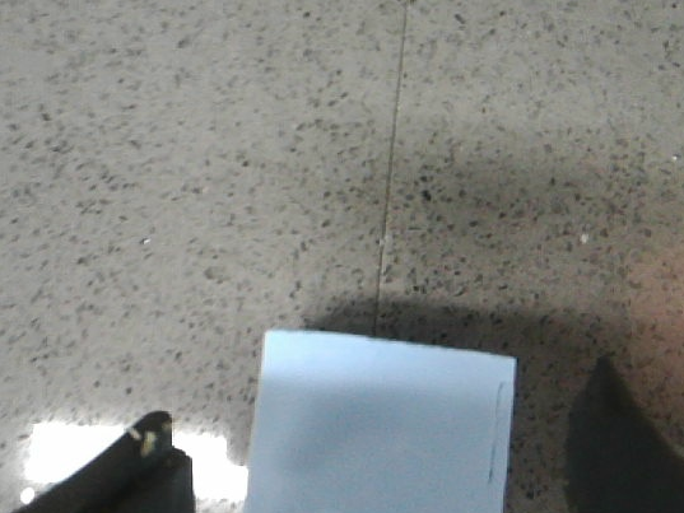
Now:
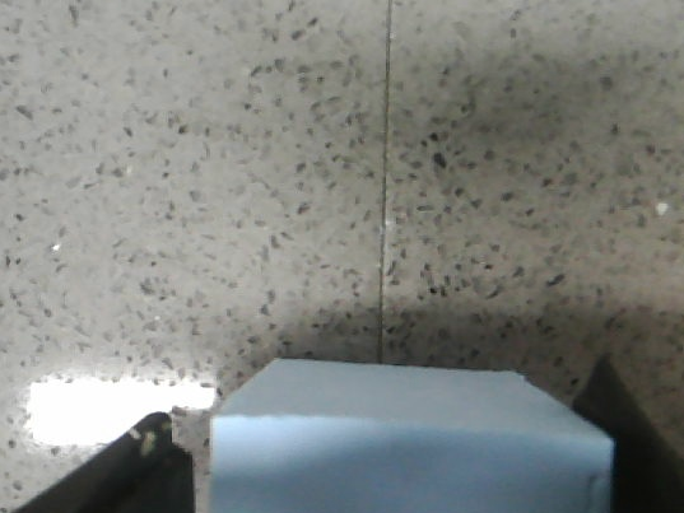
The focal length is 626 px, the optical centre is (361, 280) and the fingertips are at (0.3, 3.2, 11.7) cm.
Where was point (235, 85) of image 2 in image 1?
[285, 135]
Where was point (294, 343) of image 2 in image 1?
[312, 320]
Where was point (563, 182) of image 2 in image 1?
[514, 216]
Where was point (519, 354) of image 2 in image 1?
[476, 339]
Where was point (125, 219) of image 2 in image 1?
[198, 224]
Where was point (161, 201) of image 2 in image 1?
[225, 213]
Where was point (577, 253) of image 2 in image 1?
[522, 267]
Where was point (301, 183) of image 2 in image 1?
[326, 206]
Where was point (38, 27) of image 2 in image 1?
[152, 87]
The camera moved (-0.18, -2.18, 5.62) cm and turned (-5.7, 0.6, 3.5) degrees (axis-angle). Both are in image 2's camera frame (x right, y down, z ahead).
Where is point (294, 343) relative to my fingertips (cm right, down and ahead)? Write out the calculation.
In image 1: (312, 320)
Lens distortion: small
Corrected for the turn = (312, 320) rotated by (5.7, -0.6, -3.5) degrees = (306, 261)
Shift in y = 261 - 343 = -82 px
Pixels from centre = 261 - 280 = -19 px
Depth = (focal length · move down - pixels from centre · move ahead) / shift = (626 · (-2.18) - (-19) · 5.62) / (-82) = (-1364.68 - (-106.78)) / (-82) = -1257.9 / (-82) = 15.3 cm
Right of the camera = (x - centre x) · depth / focal length = (294 - 361) · 15.3 / 626 = -1.6 cm
Down from the camera = (y - centre y) · depth / focal length = (343 - 280) · 15.3 / 626 = 1.5 cm
From the fingertips = (right, down, depth) - fingertips = (-1.6, 1.5, 15.3) - (0.3, 3.2, 11.7) = (-1.9, -1.7, 3.6) cm
Between the fingers? no
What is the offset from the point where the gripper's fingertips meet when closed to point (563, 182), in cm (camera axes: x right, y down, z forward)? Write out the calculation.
In image 1: (514, 216)
Lens distortion: small
Corrected for the turn = (514, 216) rotated by (5.7, -0.6, -3.5) degrees = (503, 143)
Shift in x = 503 - 563 = -60 px
Pixels from centre = 503 - 361 = 142 px
Depth = (focal length · move right - pixels from centre · move ahead) / shift = (626 · (-0.18) - 142 · 5.62) / (-60) = (-112.68 - 798.04) / (-60) = -910.72 / (-60) = 15.2 cm
Right of the camera = (x - centre x) · depth / focal length = (563 - 361) · 15.2 / 626 = 4.9 cm
Down from the camera = (y - centre y) · depth / focal length = (182 - 280) · 15.2 / 626 = -2.4 cm
From the fingertips = (right, down, depth) - fingertips = (4.9, -2.4, 15.2) - (0.3, 3.2, 11.7) = (4.6, -5.6, 3.5) cm
Between the fingers? no
